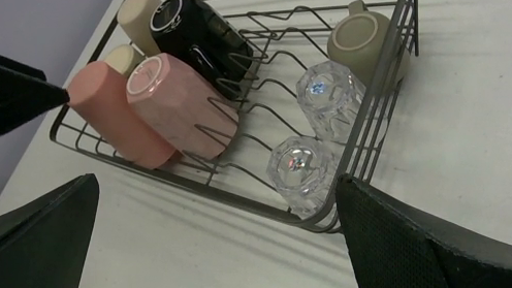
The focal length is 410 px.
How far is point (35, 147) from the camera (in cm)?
79.1
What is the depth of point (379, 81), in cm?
28.4
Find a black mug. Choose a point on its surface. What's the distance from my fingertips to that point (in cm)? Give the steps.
Where the fingertips would meet: pixel (215, 165), depth ≈ 14.9 cm
Black mug: pixel (188, 30), depth ≈ 42.9 cm
Ahead = object depth − fingertip depth = 42.9 − 14.9 = 28.0 cm
Right of the fingertips ≈ -3.1 cm
Down from the fingertips ≈ -10.9 cm
Straight-line distance = √(ahead² + right² + down²) = √(28.0² + (-3.1)² + (-10.9)²) = 30.2 cm
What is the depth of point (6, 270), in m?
0.079
